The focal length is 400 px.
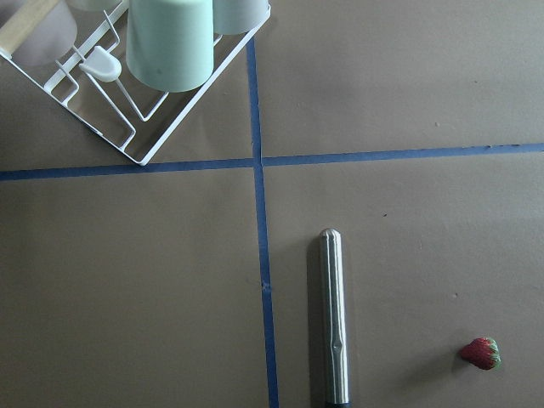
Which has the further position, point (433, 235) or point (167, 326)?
point (433, 235)

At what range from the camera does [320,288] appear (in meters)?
0.419

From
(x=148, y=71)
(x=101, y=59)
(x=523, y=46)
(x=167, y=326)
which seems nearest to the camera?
(x=101, y=59)

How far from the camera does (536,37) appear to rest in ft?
1.533

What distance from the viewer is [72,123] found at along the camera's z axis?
41.9 cm

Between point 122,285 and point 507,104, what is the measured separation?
1.545 feet

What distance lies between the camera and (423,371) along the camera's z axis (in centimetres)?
41.7

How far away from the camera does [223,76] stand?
43.6 cm

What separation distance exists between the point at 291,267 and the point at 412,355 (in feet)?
0.519

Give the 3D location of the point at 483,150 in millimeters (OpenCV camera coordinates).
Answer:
(239, -63, 448)

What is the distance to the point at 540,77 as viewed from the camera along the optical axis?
462 mm

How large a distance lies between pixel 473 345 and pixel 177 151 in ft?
1.219

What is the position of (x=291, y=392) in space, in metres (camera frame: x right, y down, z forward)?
(0.020, 0.191, 0.406)

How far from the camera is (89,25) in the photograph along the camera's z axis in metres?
0.427

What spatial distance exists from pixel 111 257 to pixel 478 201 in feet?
1.318

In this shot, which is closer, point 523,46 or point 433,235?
point 433,235

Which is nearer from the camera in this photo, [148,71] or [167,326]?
[148,71]

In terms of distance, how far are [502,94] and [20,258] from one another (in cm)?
55.6

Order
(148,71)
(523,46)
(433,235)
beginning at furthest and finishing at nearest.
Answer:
(523,46) > (433,235) > (148,71)

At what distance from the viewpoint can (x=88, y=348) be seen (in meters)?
0.396

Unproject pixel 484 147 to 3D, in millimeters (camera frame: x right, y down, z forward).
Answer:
(241, -67, 448)

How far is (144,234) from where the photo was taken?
41.2cm

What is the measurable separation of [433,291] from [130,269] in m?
0.322
